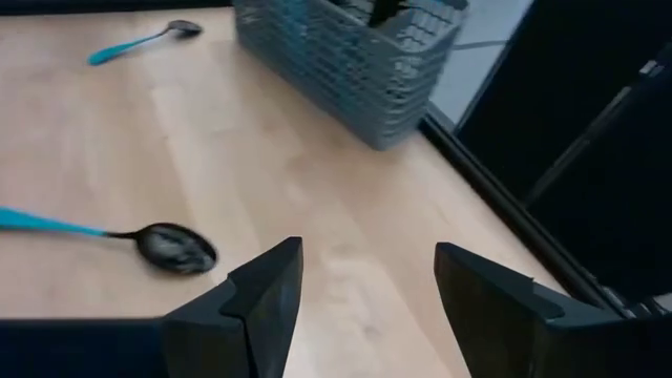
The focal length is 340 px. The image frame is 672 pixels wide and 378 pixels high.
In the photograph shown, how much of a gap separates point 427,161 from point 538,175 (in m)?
1.195

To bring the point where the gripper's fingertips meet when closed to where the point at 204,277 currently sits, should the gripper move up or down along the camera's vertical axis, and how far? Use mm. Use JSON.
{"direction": "down", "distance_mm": 53}

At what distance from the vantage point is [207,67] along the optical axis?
46.0 centimetres

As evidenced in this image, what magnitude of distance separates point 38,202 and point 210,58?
28.0 centimetres

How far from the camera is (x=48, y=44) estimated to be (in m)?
0.432

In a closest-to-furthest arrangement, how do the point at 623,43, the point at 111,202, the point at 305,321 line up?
the point at 305,321 < the point at 111,202 < the point at 623,43

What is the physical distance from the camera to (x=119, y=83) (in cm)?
41.0

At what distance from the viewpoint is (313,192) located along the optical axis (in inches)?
13.98

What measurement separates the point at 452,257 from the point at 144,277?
0.262 m

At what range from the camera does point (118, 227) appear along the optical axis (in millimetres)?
292

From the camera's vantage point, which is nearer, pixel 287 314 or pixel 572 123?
pixel 287 314

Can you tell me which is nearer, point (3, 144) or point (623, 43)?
point (3, 144)

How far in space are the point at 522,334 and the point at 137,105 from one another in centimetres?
44.1

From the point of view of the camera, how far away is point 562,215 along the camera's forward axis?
53.67 inches

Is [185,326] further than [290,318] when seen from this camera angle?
No

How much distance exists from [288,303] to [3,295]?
0.279m

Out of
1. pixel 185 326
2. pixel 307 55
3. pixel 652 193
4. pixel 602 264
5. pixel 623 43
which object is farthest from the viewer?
pixel 602 264

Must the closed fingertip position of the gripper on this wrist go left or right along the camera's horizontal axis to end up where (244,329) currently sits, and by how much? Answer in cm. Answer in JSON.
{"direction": "left", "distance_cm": 2.7}

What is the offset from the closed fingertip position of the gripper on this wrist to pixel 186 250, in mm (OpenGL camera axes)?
(-135, -30, -168)

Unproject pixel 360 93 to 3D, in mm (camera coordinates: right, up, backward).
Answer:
(25, 108, -380)

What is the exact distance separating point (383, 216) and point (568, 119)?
1205 millimetres

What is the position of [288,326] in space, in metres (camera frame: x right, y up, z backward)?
(-0.013, -0.036, -0.090)

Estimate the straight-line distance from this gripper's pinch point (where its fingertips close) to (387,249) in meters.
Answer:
0.224

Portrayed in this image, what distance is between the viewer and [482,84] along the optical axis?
5.135 ft

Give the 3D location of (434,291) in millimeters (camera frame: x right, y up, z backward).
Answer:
(86, -91, -307)

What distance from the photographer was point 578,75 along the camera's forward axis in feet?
3.799

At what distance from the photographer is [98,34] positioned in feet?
1.530
